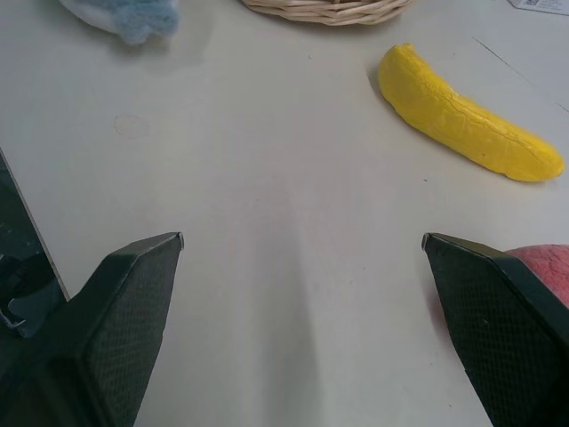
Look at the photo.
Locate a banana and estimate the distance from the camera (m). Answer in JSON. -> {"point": [467, 116], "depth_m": 0.233}
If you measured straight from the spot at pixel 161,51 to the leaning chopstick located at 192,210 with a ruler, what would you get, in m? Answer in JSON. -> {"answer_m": null}
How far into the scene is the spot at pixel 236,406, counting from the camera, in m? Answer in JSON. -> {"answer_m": 0.144}
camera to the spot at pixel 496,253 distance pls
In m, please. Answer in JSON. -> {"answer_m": 0.075}
